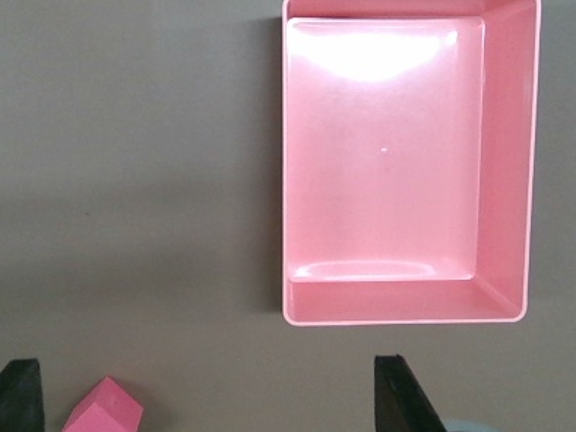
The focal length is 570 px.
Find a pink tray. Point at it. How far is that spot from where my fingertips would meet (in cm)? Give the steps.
Where the fingertips would meet: at (208, 365), depth ≈ 16.4 cm
Pink tray: at (410, 84), depth ≈ 62.9 cm
Ahead = object depth − fingertip depth = 62.9 − 16.4 = 46.5 cm
Right of the fingertips ≈ 19.3 cm
Down from the fingertips ≈ -14.3 cm
Straight-line distance = √(ahead² + right² + down²) = √(46.5² + 19.3² + (-14.3)²) = 52.3 cm
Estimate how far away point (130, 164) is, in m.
0.643
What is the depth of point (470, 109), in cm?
63.2
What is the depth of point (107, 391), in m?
0.648
